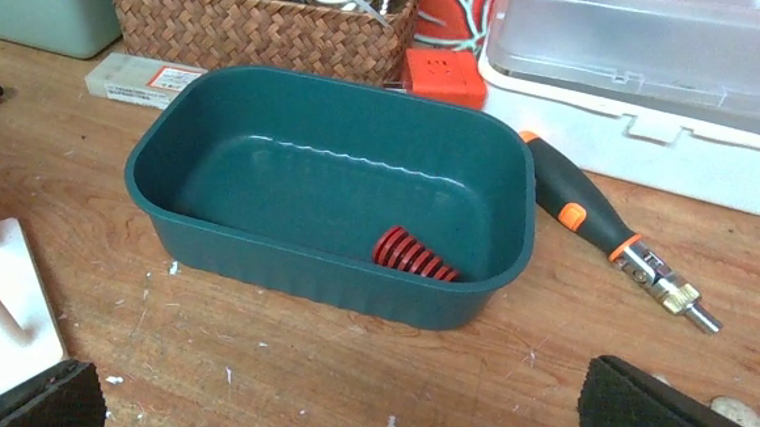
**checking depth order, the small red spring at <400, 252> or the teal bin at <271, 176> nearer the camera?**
The small red spring

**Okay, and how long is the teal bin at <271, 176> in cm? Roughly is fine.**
24 centimetres

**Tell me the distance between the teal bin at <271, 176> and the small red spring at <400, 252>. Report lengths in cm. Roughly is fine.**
13 centimetres

